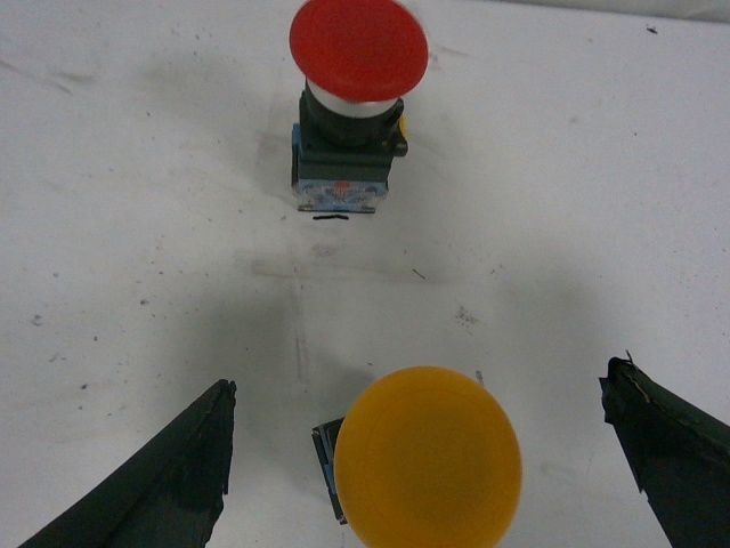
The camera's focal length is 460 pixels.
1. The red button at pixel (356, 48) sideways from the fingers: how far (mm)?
left: 11
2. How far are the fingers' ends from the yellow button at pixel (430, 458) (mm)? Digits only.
19
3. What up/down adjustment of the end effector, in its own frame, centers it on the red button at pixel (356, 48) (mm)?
up: 63
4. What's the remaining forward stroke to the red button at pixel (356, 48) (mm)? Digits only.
60
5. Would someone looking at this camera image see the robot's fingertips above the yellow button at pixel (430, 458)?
yes
